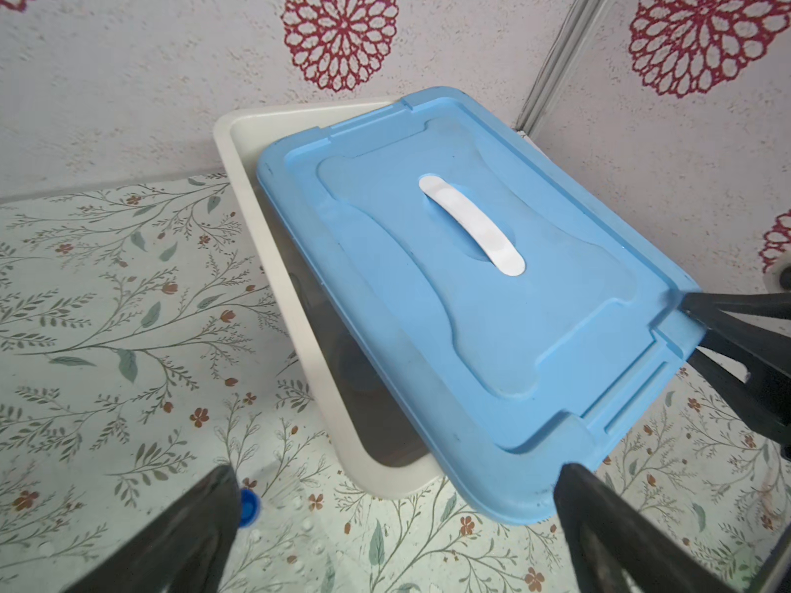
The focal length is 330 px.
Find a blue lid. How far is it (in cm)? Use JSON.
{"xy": [524, 367], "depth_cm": 20.0}
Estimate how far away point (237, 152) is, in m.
0.299
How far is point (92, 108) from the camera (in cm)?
39.9
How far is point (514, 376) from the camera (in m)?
0.195
